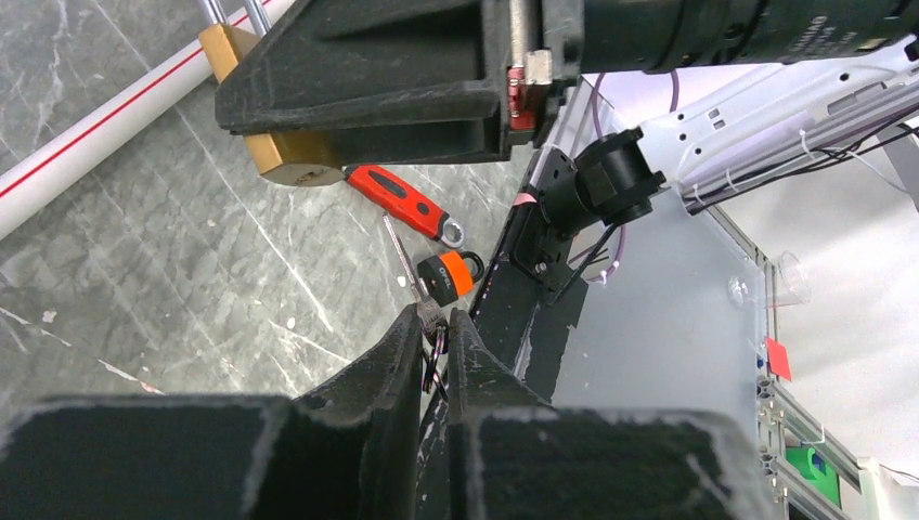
[INFO] width (the padlock at (448, 276)): 0.043 metres
[INFO] estimated depth of the padlock at (448, 276): 0.423 metres
